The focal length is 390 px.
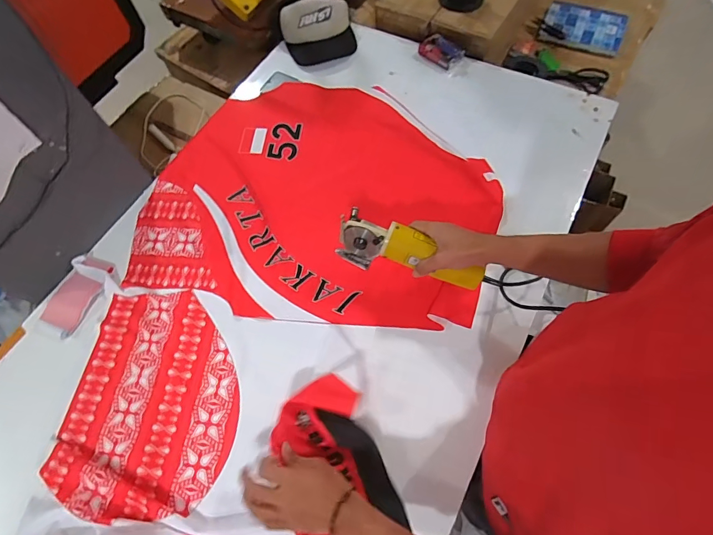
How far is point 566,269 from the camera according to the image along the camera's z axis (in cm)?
53.3

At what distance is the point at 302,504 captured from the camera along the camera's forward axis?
494mm

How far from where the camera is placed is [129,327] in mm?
692

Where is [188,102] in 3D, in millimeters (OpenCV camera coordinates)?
(-468, -461, 1100)

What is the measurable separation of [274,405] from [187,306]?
239 mm

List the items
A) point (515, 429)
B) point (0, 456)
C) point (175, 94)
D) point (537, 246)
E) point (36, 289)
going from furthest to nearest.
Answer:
point (175, 94) → point (36, 289) → point (0, 456) → point (537, 246) → point (515, 429)

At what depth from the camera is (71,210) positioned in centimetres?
72.1

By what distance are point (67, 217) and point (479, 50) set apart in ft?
3.001

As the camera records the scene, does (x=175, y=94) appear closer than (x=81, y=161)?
No

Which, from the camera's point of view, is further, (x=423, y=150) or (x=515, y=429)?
(x=423, y=150)

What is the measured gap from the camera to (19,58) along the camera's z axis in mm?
544

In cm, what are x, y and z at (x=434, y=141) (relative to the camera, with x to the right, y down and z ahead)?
(16.2, -26.0, 81.5)

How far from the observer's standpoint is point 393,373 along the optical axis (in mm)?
643

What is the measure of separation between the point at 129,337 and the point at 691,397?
0.747 m

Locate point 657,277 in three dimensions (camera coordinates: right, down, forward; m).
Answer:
(0.226, 0.008, 0.296)

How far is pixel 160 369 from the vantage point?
0.659 meters

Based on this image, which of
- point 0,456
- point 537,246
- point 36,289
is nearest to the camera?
point 537,246

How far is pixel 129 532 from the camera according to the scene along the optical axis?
540 mm

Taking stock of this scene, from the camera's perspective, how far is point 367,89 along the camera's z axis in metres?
0.906

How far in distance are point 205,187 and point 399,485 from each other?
65.8 cm

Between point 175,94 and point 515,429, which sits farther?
point 175,94

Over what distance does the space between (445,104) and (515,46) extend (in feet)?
0.907

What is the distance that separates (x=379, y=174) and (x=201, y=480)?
0.615 m
